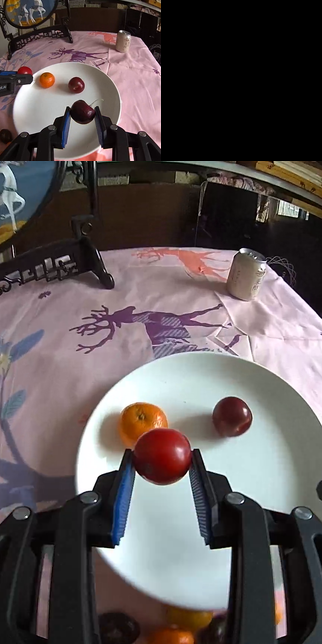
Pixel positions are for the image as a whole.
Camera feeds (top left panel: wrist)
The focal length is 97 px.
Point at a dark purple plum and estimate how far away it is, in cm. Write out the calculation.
Position in the image: (82, 111)
Edges: (72, 104), (91, 121)
Apparent size = sqrt((91 - 72)^2 + (121 - 104)^2) = 25 px
Actual size ≈ 3.0 cm
Distance from the camera = focal length * actual size / apparent size = 97 * 3.0 / 25 = 11.6 cm
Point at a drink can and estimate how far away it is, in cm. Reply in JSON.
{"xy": [123, 41], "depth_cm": 34.5}
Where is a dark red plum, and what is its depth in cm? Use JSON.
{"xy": [76, 84], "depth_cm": 22.3}
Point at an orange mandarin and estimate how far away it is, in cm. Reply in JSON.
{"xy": [47, 79], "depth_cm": 24.1}
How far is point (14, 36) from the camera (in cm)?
108.7
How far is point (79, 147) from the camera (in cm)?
15.4
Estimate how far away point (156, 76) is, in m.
0.27
